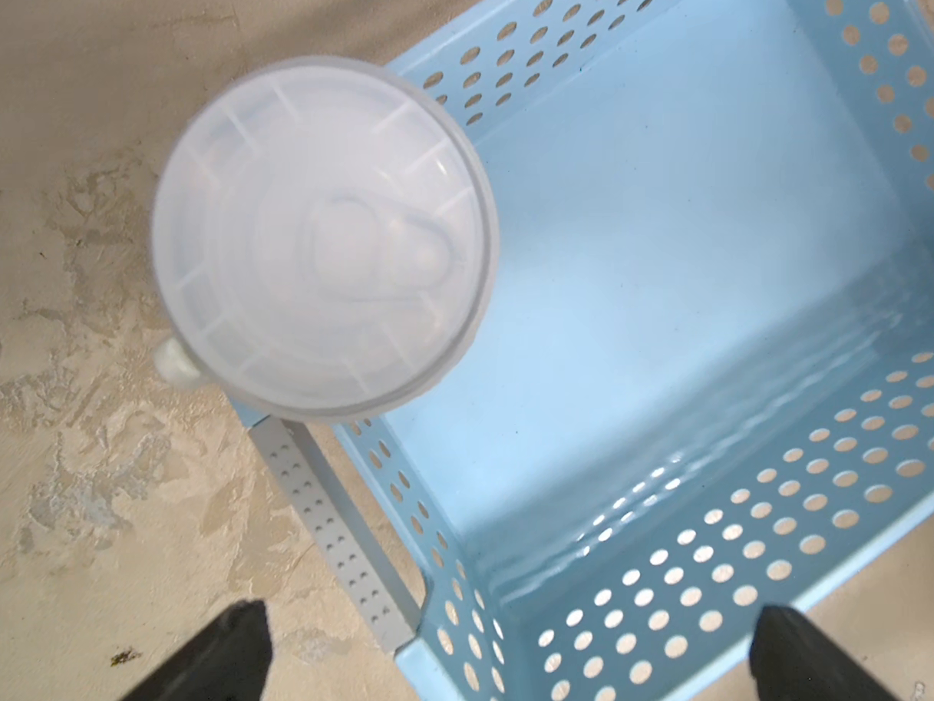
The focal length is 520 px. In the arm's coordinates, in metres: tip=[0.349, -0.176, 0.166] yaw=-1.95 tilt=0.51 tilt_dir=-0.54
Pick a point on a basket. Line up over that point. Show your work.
Basket: at (793, 319)
Going straight down, the gripper lands at: (490, 467)
Error right in the picture: about 0.148 m
Error up in the picture: about 0.066 m
Picture right, in the arm's axes = (cos(yaw), sin(yaw)) = (cos(-1.95), sin(-1.95)) = (-0.370, -0.929)
Picture up, in the arm's axes = (-sin(yaw), cos(yaw)) = (0.929, -0.370)
Move = error right * picture right + error up * picture up = 0.148 * (-0.370, -0.929) + 0.066 * (0.929, -0.370) = (0.007, -0.162) m
Goal = tip + move = (0.349, -0.176) + (0.007, -0.162) = (0.356, -0.338) m
Distance to move = sqrt(0.007^2 + (-0.162)^2) = 0.162 m
Already lined up (within 0.02 m)? 0.162 >= 0.02, so no
